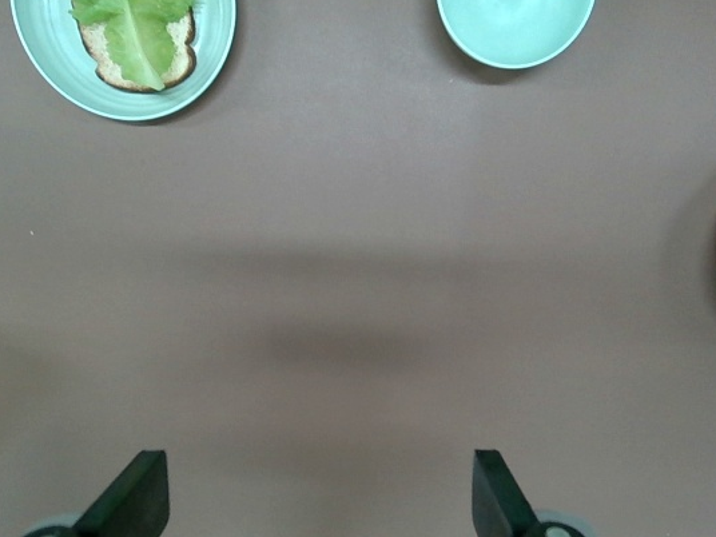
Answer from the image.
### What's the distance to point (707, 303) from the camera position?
Approx. 54.1 cm.

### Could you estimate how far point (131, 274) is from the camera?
Approx. 53.1 cm.

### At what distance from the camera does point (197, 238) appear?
Approx. 52.3 cm.

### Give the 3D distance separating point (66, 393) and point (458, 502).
Approx. 45.5 cm.

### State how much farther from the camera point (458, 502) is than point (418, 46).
Approx. 10.9 cm.

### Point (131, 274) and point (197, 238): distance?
Approx. 8.0 cm.

